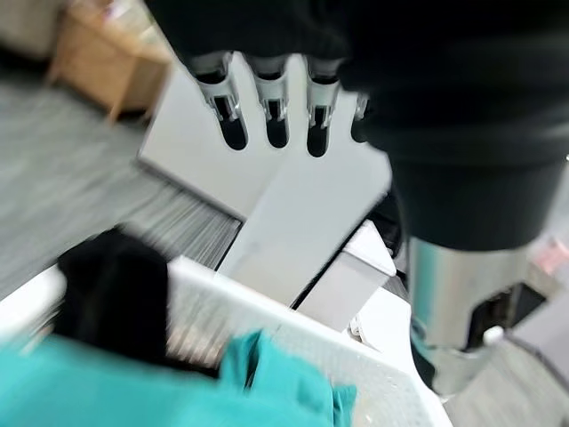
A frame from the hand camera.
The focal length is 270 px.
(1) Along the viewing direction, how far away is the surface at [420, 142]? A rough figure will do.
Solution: about 7 cm
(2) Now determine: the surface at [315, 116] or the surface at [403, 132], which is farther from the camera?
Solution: the surface at [315, 116]
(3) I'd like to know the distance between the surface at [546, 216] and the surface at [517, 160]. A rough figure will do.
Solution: about 3 cm
